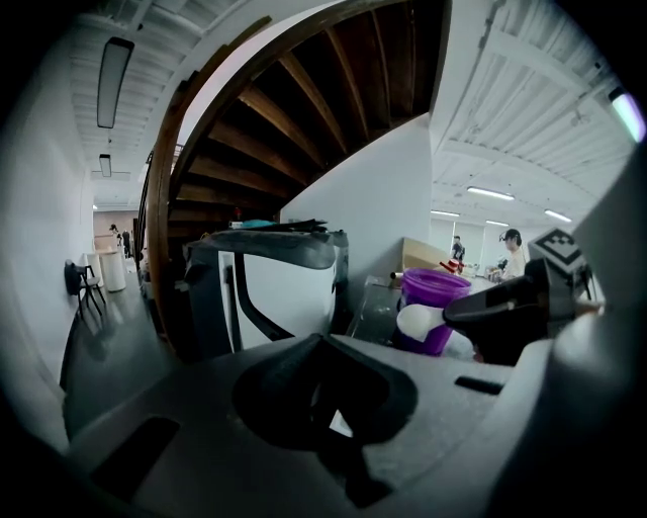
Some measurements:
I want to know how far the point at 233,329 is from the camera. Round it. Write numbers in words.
fifty centimetres
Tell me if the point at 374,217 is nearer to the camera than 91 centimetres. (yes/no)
no
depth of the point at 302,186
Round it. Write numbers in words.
one hundred sixty-four centimetres
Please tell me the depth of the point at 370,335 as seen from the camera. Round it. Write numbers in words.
thirty-four centimetres
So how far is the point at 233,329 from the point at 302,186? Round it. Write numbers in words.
one hundred fifty-nine centimetres
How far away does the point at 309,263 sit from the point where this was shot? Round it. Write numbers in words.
forty-eight centimetres
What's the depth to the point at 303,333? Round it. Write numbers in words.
fifty centimetres
